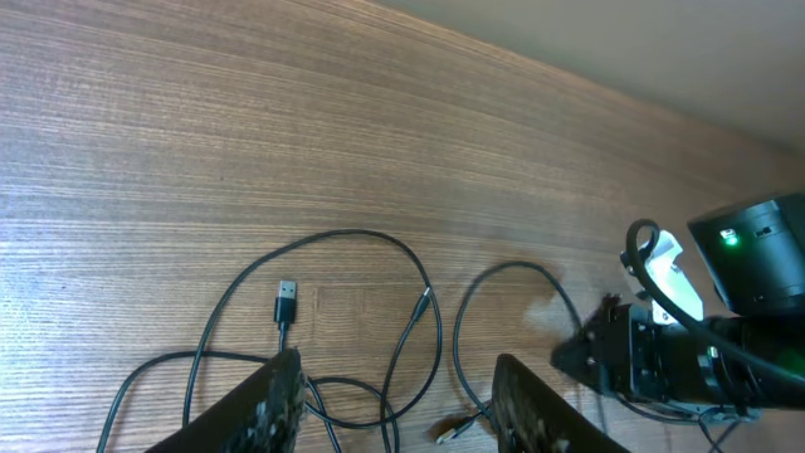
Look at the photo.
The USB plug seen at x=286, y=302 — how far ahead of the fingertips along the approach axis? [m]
Close to 0.164 m.
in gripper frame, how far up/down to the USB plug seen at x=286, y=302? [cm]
Shift 10.2 cm down.
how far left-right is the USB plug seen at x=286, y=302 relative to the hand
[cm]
I'd say 8.2 cm to the left.
